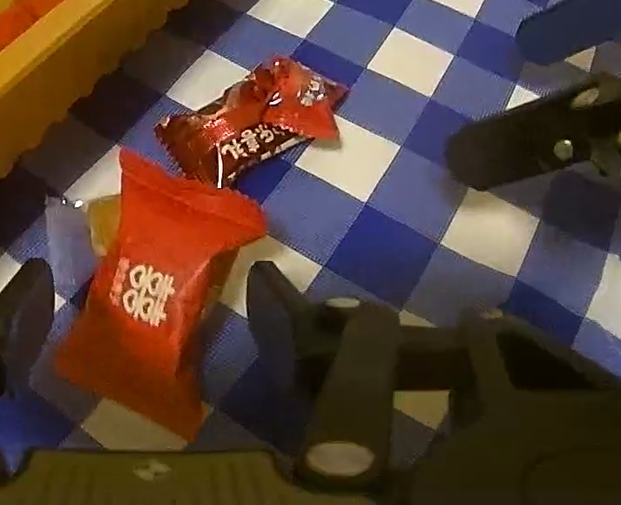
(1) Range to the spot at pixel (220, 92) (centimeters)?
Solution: 23.1 centimetres
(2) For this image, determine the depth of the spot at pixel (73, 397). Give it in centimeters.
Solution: 17.6 centimetres
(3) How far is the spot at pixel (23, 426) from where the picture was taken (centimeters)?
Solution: 17.0 centimetres
